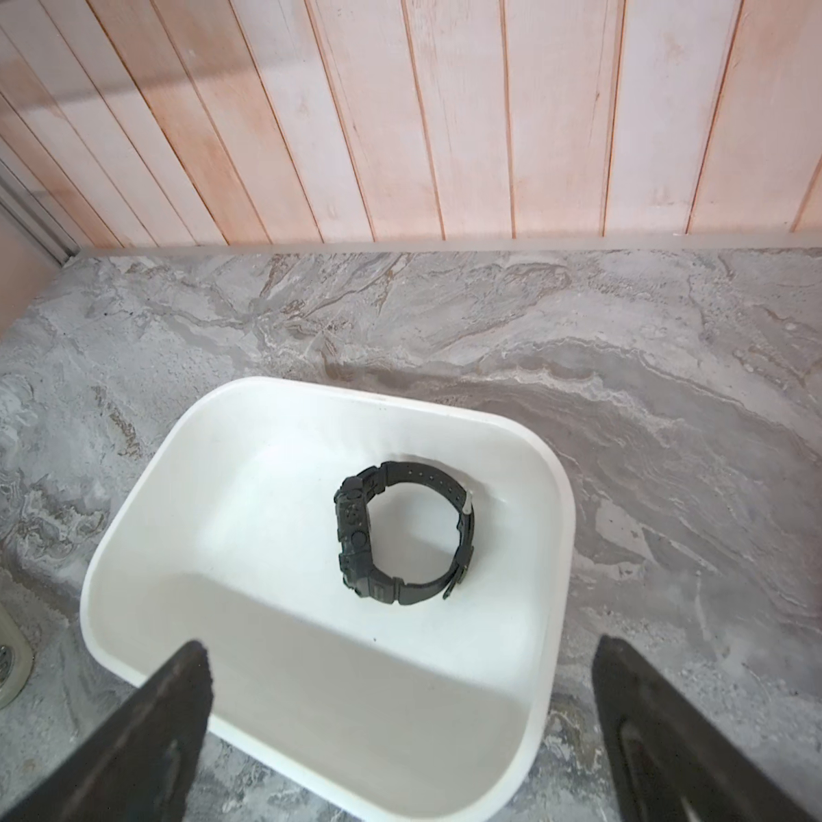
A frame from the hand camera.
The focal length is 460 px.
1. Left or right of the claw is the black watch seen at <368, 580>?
left
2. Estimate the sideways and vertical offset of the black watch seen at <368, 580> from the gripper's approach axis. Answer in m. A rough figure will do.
0.02 m to the left, 0.10 m down
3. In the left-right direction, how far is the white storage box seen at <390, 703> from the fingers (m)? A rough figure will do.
0.01 m to the left
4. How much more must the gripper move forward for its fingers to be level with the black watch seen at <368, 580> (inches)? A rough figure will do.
around 5 in
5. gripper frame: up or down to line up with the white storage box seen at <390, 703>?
down
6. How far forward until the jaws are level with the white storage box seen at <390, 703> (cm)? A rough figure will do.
around 8 cm
